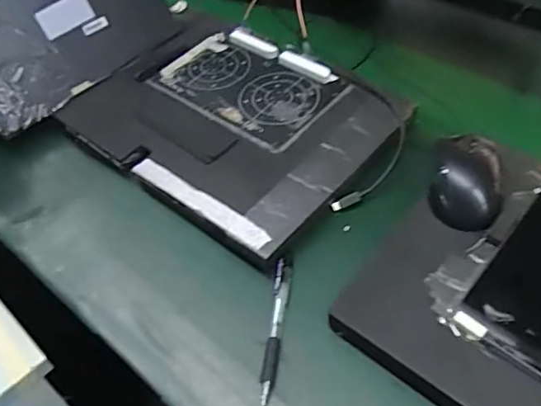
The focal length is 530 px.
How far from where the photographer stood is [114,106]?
0.590 m

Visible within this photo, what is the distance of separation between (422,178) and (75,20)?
40.7cm

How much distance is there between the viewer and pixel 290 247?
485mm

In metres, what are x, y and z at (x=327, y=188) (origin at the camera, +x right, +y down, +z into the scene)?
(0.055, -0.014, 0.512)

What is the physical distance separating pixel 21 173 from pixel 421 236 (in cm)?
42.4

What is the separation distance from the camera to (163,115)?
57.6cm

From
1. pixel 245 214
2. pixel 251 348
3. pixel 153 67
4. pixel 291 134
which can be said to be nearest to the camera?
pixel 251 348

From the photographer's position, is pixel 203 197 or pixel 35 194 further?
pixel 35 194

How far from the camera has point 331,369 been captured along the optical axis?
1.414ft

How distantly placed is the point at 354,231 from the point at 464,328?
0.143 meters

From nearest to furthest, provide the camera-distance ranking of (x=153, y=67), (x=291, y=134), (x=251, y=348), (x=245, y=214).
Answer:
(x=251, y=348), (x=245, y=214), (x=291, y=134), (x=153, y=67)

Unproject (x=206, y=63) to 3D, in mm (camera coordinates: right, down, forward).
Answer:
(-76, -165, 629)

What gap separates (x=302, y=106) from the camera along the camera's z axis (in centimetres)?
57.7

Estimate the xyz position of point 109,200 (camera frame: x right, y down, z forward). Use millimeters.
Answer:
(-168, -2, 559)

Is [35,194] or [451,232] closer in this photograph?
[451,232]

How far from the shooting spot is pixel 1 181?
1.884ft

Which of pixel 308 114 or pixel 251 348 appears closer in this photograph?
pixel 251 348

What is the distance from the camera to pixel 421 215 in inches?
19.50

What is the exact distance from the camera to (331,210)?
0.523 meters

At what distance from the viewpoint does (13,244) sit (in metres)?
0.529

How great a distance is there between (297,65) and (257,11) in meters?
0.177

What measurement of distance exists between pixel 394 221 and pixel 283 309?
0.137 metres

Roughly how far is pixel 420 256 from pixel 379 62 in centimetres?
26.2
